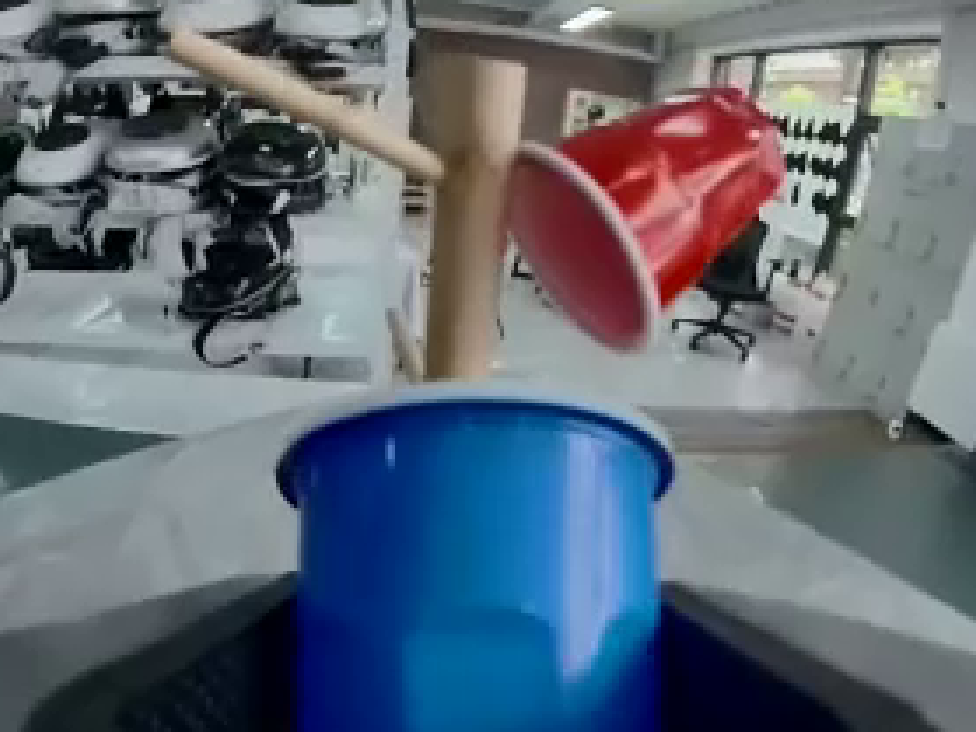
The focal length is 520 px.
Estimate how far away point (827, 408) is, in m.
2.766
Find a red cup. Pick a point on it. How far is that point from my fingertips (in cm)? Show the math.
Where the fingertips would meet: pixel (457, 571), depth: about 10.7 cm
Red cup: pixel (645, 211), depth: about 12.9 cm
Forward = object depth - fingertip depth = 12.9 - 10.7 = 2.2 cm
Right of the fingertips: about 4.6 cm
Down from the fingertips: about -8.1 cm
Straight-line distance = sqrt(forward^2 + right^2 + down^2) = sqrt(2.2^2 + 4.6^2 + (-8.1)^2) = 9.6 cm
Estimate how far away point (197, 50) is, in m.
0.104
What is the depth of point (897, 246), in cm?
266.2
